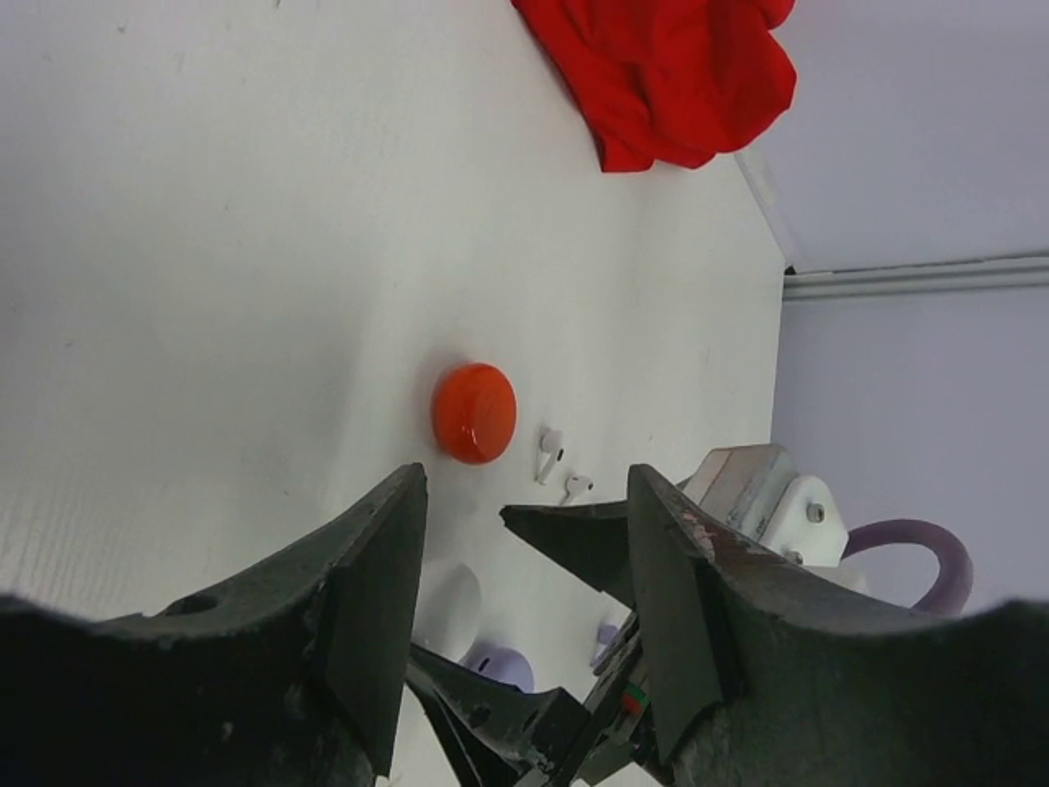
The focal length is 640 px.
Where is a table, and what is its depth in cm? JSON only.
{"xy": [197, 246], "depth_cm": 20.5}
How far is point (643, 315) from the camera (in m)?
0.499
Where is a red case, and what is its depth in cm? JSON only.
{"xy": [474, 412], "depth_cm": 29.4}
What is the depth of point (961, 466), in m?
0.777
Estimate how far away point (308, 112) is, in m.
0.239
